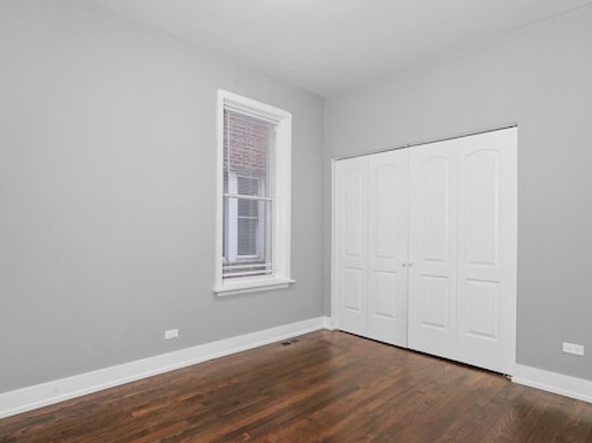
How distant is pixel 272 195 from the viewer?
4509 mm

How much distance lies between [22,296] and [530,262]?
4.09 metres

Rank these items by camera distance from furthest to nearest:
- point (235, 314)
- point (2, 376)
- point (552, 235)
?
point (235, 314) → point (552, 235) → point (2, 376)

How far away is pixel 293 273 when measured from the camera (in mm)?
4543

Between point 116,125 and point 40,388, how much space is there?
2146mm

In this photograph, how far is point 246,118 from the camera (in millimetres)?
4218

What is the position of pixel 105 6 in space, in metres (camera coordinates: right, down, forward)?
(-1.60, -1.80, 2.94)

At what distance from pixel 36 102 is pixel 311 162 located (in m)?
3.13

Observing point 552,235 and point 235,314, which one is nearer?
point 552,235

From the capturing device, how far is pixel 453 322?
3.79 m

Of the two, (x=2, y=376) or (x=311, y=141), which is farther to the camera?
(x=311, y=141)

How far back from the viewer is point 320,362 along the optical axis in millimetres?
3575

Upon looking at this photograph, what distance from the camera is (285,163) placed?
4.52 meters

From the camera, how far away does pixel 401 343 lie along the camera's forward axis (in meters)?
4.17

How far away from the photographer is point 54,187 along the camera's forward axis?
2.61 metres

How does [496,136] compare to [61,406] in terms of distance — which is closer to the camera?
[61,406]

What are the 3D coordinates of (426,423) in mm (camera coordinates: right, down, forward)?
(872, 1373, 2499)

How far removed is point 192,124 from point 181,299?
173 centimetres

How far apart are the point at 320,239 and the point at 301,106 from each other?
1.77 m

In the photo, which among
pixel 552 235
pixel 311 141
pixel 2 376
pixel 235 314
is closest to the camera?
pixel 2 376

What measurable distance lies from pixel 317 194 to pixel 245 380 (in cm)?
265

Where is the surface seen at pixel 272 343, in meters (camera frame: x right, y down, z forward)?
(-0.29, 1.43, 4.16)
